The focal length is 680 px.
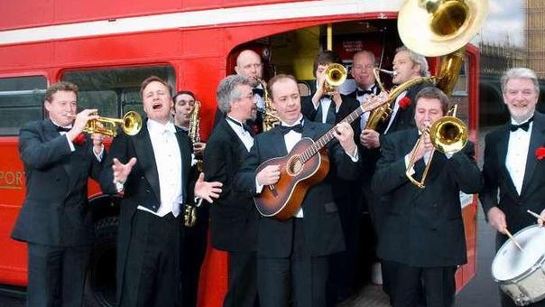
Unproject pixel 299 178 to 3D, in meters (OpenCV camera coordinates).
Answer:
(0.15, 0.14, 3.71)

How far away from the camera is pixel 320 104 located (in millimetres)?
4697

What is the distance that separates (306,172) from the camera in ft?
12.1

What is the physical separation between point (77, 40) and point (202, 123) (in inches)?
52.8

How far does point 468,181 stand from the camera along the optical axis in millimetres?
3553

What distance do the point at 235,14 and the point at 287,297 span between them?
78.1 inches

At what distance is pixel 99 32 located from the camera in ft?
17.4

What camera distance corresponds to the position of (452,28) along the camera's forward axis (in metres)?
4.08

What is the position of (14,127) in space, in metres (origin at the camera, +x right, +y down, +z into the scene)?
(-2.18, -0.22, 5.79)

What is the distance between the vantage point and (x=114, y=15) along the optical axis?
5227 mm

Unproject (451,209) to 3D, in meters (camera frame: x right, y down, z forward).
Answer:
(0.98, 0.30, 3.71)

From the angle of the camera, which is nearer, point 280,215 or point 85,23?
point 280,215

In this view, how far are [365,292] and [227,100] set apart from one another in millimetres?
2193

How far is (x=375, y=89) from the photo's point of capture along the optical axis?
15.9ft

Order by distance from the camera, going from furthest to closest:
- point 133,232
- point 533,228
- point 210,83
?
1. point 210,83
2. point 133,232
3. point 533,228

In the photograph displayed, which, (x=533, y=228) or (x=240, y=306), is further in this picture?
(x=240, y=306)

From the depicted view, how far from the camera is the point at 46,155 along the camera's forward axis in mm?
3773

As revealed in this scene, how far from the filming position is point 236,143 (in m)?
4.17

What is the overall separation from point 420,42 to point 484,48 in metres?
2.78

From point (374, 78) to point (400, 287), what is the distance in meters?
1.63

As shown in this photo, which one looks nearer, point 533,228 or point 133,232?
point 533,228

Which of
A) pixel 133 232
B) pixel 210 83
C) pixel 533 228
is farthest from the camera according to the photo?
pixel 210 83

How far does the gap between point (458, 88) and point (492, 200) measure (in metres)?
1.91
